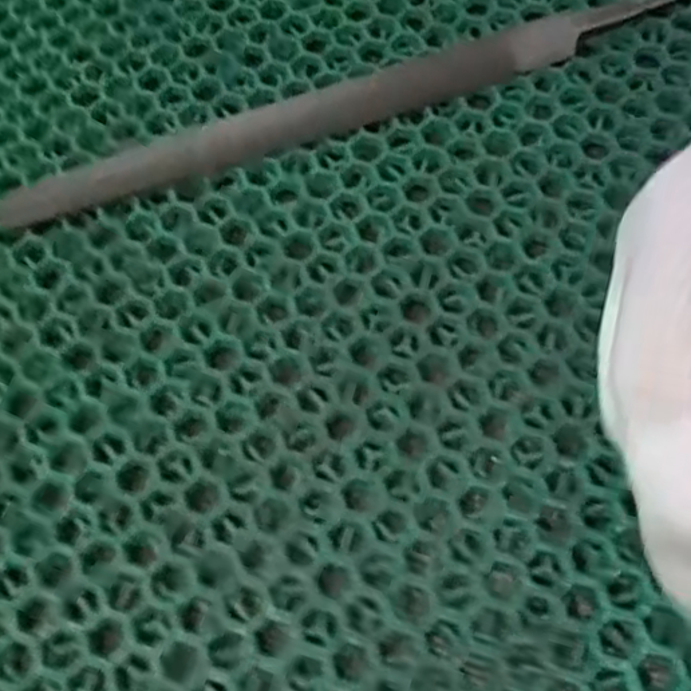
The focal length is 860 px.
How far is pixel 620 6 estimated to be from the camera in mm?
296

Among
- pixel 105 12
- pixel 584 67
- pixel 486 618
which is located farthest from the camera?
pixel 105 12

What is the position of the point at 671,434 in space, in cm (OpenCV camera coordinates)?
(5.6, 1.5, 14.7)

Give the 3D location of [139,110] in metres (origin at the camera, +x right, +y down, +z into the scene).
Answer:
(-0.072, -0.082, 0.302)

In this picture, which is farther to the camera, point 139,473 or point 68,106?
point 68,106

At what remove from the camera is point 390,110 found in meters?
0.289

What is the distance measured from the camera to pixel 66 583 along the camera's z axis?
23.5 centimetres

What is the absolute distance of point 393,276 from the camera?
266 mm

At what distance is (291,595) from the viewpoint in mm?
230

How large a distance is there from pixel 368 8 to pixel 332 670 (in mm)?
226

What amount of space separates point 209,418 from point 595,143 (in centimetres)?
15.2

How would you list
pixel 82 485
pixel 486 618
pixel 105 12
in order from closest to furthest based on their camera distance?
pixel 486 618 → pixel 82 485 → pixel 105 12

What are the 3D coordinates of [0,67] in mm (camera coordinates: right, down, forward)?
(-126, -102, 318)

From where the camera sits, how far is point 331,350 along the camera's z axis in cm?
25.7

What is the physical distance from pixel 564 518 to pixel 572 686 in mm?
42

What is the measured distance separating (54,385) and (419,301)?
0.369ft

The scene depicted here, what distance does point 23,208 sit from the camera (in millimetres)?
288

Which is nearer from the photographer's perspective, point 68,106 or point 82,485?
point 82,485

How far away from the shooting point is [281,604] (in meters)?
0.230

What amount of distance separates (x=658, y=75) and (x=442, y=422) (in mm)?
144

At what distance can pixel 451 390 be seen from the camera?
24.9 centimetres

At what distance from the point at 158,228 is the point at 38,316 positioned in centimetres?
4.6

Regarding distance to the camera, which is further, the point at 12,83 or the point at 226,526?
the point at 12,83
